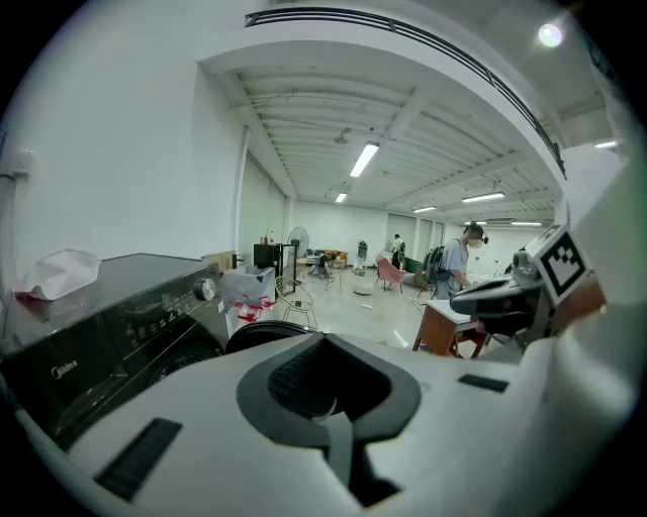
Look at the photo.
Determine whether the point at (390, 139) or the point at (441, 208) is closer to the camera. Return JSON. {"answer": "point at (390, 139)"}
What's the camera depth reading for the point at (422, 248), in meters? Return JSON. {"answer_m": 5.75}
What's the range from the camera to the point at (402, 232), in meters? Return JSON. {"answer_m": 5.89}
I'd like to know which is nearer the camera: the point at (290, 251) or the point at (269, 274). Return JSON. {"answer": "point at (269, 274)"}
Looking at this photo, what's the depth of the point at (401, 337), in meters? Return JSON. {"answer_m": 1.90}
Checking: how far is the point at (441, 208) from the point at (402, 232), in meters? Return JSON. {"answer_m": 1.81}
The point at (401, 337) and the point at (290, 251): distance, in meters? Return JSON. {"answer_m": 2.68}
